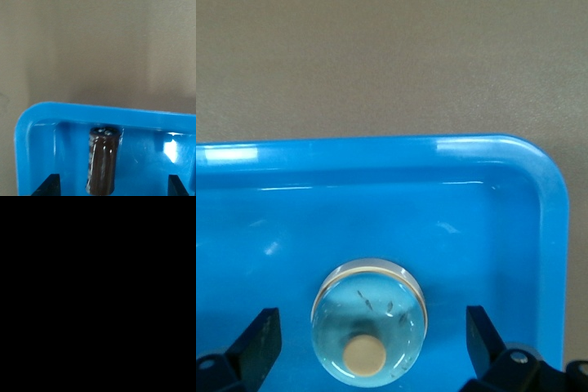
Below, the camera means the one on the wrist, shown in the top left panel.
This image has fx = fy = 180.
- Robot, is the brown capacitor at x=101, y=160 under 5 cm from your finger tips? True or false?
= true
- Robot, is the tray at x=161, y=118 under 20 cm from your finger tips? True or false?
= true
